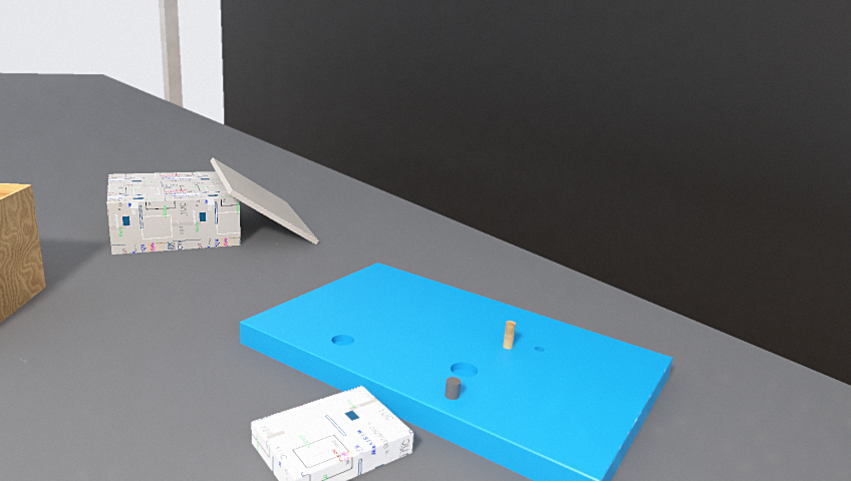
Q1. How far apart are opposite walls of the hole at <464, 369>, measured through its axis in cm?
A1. 1.4

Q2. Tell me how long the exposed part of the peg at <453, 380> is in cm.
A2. 0.8

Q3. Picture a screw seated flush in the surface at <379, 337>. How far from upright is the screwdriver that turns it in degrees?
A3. 0

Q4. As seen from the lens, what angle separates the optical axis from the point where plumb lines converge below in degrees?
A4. 71

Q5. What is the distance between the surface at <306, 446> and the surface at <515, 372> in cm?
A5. 11.8

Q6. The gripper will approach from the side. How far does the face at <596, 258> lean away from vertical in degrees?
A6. 0

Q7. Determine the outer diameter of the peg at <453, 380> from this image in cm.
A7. 0.7

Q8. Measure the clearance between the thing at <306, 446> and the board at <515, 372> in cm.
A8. 0.4

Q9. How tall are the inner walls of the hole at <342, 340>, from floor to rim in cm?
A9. 0.4

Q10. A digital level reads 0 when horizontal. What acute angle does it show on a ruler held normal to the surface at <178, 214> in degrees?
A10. 0

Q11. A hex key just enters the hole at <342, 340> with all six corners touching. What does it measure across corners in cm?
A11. 1.3

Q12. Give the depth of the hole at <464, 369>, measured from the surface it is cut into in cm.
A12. 0.4

